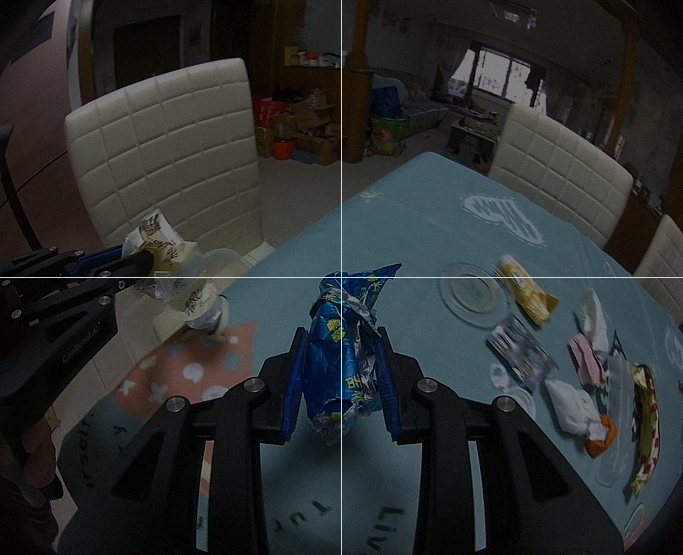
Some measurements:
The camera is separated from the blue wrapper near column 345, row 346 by 9 centimeters.
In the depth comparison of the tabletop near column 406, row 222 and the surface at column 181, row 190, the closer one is the tabletop near column 406, row 222.
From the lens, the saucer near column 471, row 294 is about 24 centimeters away.
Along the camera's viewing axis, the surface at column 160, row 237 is 15 centimeters out.
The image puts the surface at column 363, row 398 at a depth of 8 centimeters.
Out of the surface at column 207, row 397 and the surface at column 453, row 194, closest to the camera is the surface at column 207, row 397.
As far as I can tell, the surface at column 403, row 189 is 38 centimeters from the camera.
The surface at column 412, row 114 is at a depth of 267 centimeters.
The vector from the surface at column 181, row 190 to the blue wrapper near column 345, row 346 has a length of 51 centimeters.
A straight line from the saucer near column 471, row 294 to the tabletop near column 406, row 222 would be 12 centimeters long.
